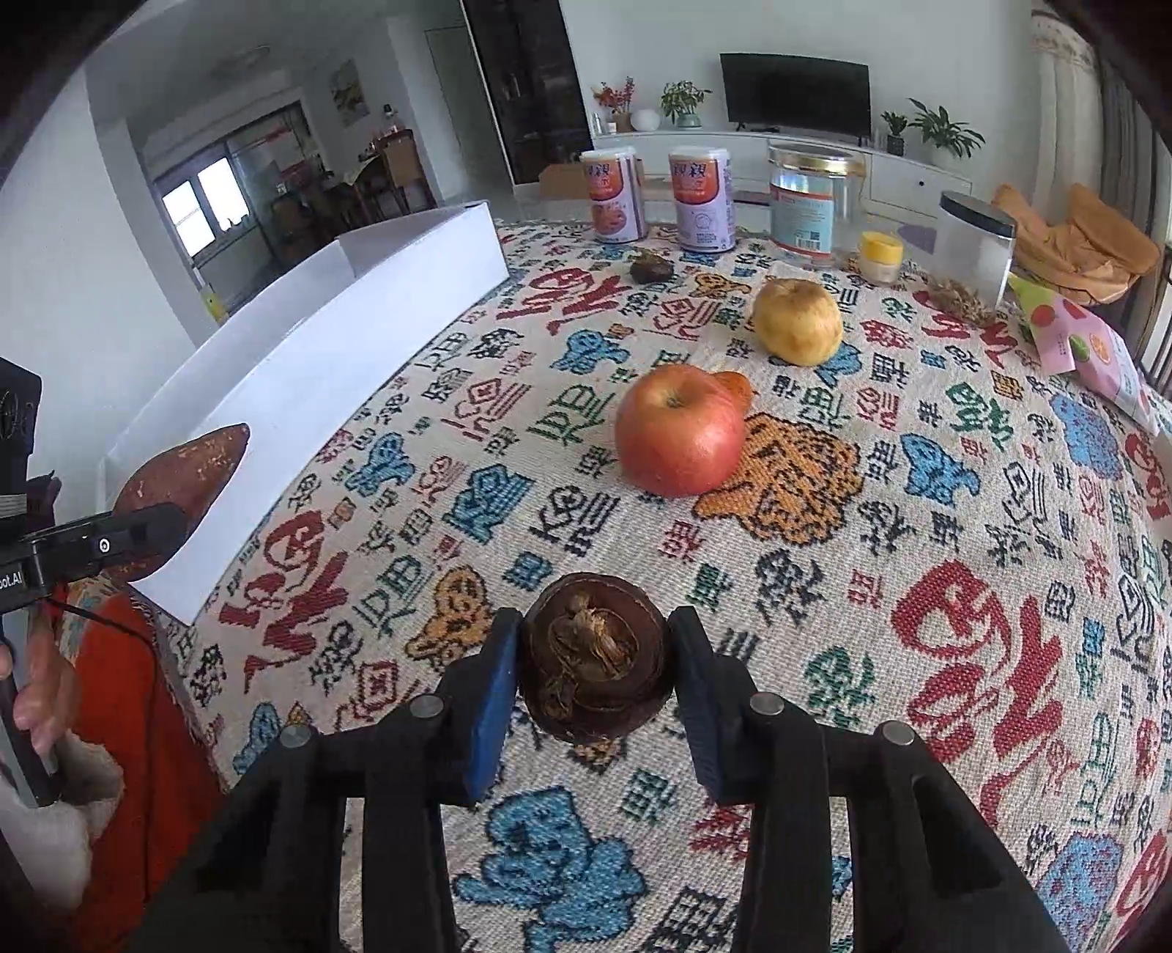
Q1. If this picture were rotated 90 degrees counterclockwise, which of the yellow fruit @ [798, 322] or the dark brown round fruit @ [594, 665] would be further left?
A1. the yellow fruit

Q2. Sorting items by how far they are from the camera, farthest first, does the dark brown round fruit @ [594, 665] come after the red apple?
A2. yes

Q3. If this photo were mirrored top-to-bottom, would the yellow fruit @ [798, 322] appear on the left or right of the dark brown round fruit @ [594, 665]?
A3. right

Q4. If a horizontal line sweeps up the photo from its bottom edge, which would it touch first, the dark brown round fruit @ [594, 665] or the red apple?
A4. the dark brown round fruit

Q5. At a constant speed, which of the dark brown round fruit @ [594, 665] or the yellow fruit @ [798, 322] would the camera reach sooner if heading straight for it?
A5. the dark brown round fruit

